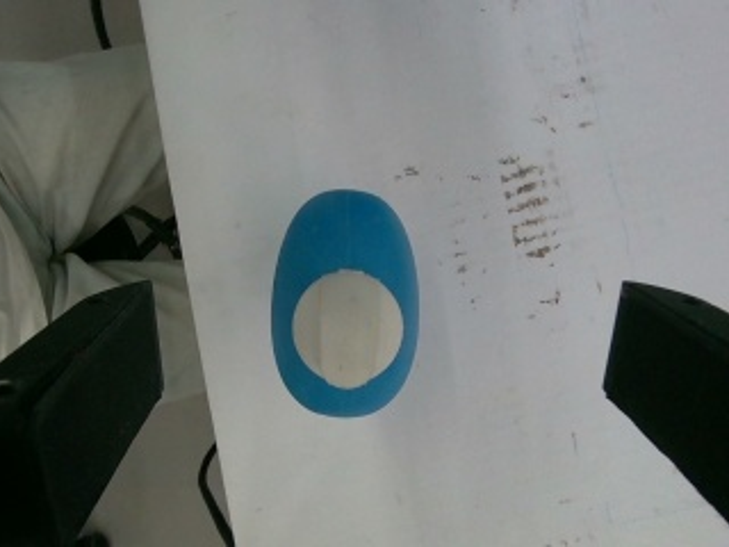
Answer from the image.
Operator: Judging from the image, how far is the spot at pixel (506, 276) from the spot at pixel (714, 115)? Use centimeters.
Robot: about 18.5 centimeters
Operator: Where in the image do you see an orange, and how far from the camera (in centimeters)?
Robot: No orange in view, so I can't say.
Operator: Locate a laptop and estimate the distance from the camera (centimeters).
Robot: I can't tell, because I don't see any laptop.
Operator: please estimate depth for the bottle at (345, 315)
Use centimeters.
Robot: about 14.0 centimeters
